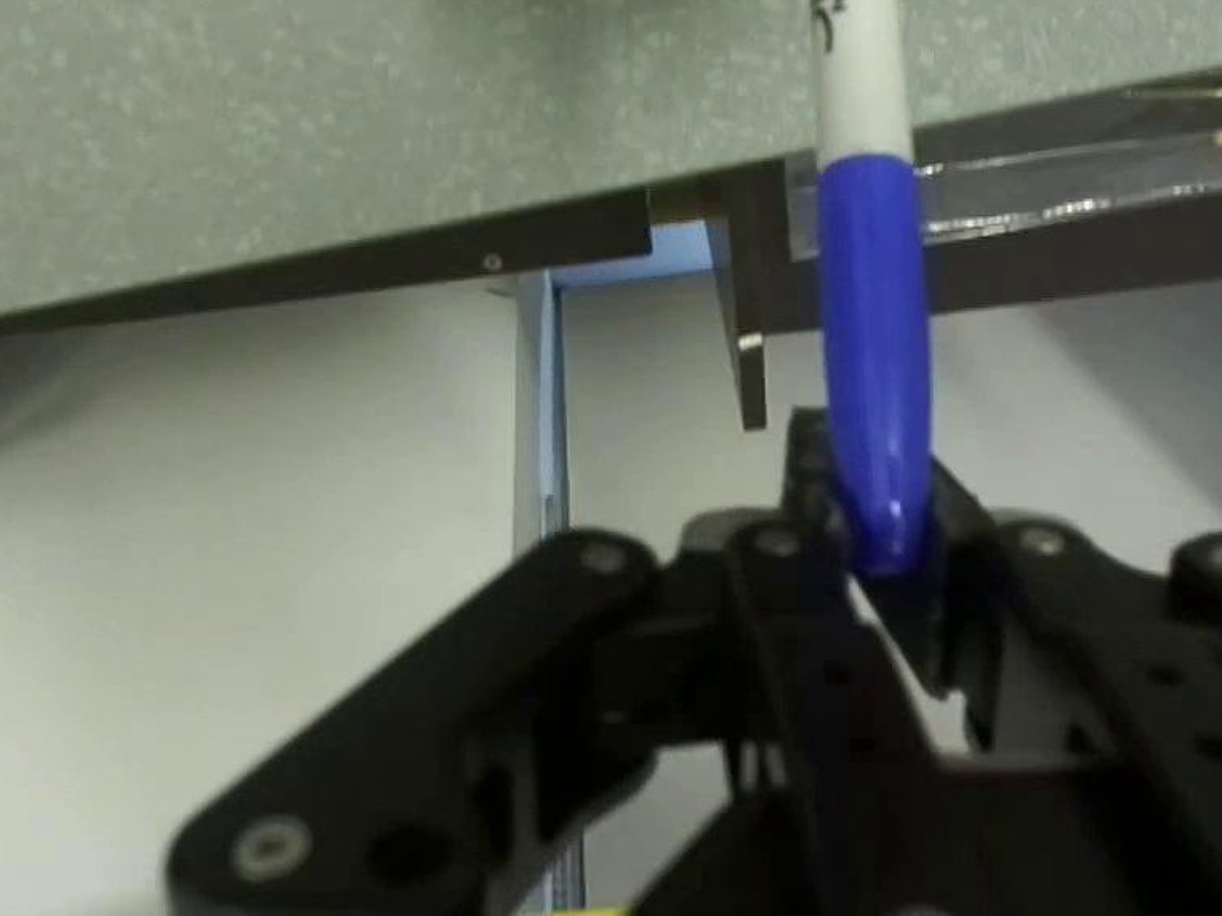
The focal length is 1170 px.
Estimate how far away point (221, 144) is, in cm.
31.4
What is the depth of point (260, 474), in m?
0.752
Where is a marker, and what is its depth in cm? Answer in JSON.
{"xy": [870, 245], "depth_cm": 14.9}
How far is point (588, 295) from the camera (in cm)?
102.5
